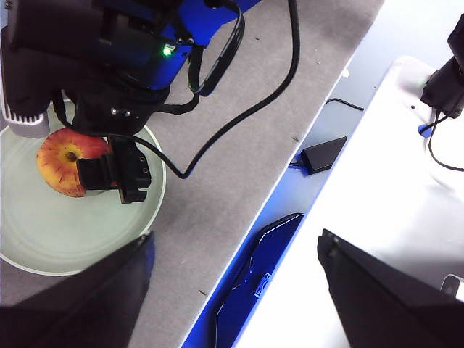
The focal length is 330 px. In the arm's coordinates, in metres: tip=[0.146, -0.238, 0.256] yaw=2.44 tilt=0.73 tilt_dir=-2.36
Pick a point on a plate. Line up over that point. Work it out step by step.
Plate: at (43, 232)
Going straight down, the gripper lands at: (222, 279)
Offset right in the picture: about -0.194 m
Offset up in the picture: about 0.050 m
Picture right, in the arm's axes = (cos(yaw), sin(yaw)) = (cos(2.44), sin(2.44)) = (-0.764, 0.645)
Picture up, in the arm's axes = (-sin(yaw), cos(yaw)) = (-0.645, -0.764)
Move = offset right * picture right + offset up * picture up = -0.194 * (-0.764, 0.645) + 0.050 * (-0.645, -0.764) = (0.116, -0.163) m
New position = tip + move = (0.146, -0.238) + (0.116, -0.163) = (0.262, -0.401) m
Distance to move = sqrt(0.116^2 + (-0.163)^2) = 0.200 m
Lined up before the move (within 0.02 m)? 0.200 >= 0.02, so no
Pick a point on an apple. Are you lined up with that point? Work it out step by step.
Apple: at (61, 163)
Going straight down, the gripper lands at: (222, 279)
Offset right in the picture: about -0.162 m
Offset up in the picture: about 0.108 m
Picture right, in the arm's axes = (cos(yaw), sin(yaw)) = (cos(2.44), sin(2.44)) = (-0.764, 0.645)
Picture up, in the arm's axes = (-sin(yaw), cos(yaw)) = (-0.645, -0.764)
Move = offset right * picture right + offset up * picture up = -0.162 * (-0.764, 0.645) + 0.108 * (-0.645, -0.764) = (0.054, -0.187) m
New position = tip + move = (0.146, -0.238) + (0.054, -0.187) = (0.200, -0.425) m
Distance to move = sqrt(0.054^2 + (-0.187)^2) = 0.195 m
Lined up (within 0.02 m)? 0.195 >= 0.02, so no
